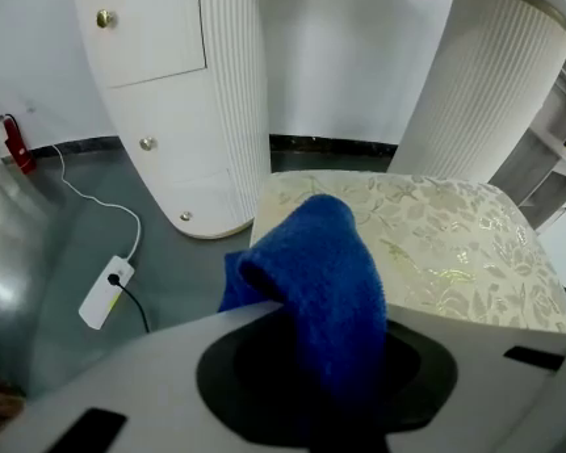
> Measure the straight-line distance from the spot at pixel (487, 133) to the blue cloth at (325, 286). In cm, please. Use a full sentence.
The vector from the spot at pixel (487, 133) to the blue cloth at (325, 286) has a length of 47.6cm.
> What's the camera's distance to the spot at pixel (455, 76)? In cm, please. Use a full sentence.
From the lens, the spot at pixel (455, 76) is about 22.9cm away.
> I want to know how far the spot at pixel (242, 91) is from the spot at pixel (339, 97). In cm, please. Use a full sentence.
Between the spot at pixel (242, 91) and the spot at pixel (339, 97), the distance is 49.7cm.
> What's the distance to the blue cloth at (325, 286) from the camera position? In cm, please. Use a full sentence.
The camera's distance to the blue cloth at (325, 286) comes out to 8.4cm.
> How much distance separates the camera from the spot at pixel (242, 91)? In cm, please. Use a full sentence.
The range from the camera to the spot at pixel (242, 91) is 33.3cm.
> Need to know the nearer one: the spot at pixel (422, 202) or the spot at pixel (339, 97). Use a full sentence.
Of the spot at pixel (422, 202) and the spot at pixel (339, 97), nearest the camera position is the spot at pixel (422, 202).
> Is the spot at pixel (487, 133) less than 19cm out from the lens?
No
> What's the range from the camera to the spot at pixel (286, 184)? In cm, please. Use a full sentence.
In camera coordinates, the spot at pixel (286, 184) has a depth of 16.4cm.
